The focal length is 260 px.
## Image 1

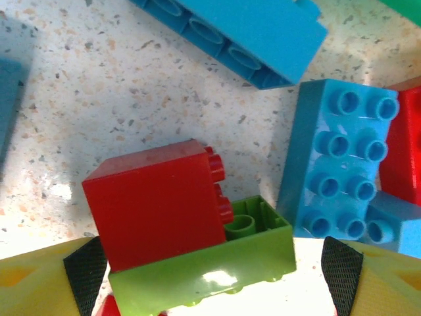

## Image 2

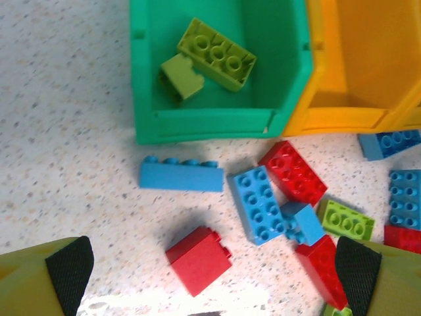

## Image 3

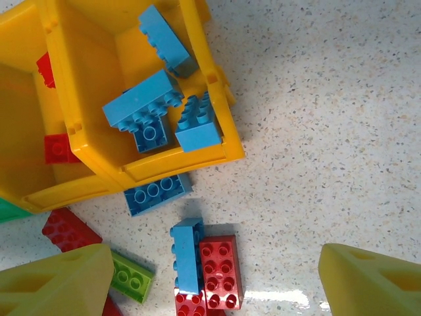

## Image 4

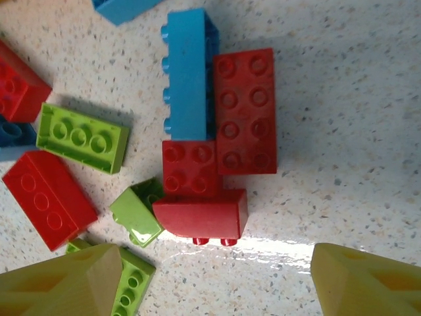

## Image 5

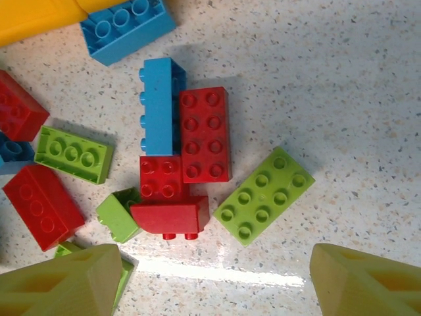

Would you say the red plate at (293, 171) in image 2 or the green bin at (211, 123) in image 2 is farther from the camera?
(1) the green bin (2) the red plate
(2)

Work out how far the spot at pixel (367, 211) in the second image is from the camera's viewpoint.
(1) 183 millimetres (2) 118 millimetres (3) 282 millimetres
(3)

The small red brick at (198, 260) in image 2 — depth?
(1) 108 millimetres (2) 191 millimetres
(2)

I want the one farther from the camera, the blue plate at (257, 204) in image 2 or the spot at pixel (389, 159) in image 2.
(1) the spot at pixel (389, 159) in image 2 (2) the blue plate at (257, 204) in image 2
(1)

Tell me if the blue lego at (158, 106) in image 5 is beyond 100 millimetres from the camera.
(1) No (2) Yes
(2)

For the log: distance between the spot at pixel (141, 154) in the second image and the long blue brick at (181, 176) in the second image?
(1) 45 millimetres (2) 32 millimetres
(1)

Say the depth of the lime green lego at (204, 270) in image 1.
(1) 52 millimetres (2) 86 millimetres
(2)

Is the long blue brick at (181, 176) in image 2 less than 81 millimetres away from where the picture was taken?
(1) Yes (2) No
(2)

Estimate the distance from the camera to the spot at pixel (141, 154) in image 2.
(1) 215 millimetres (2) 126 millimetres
(1)

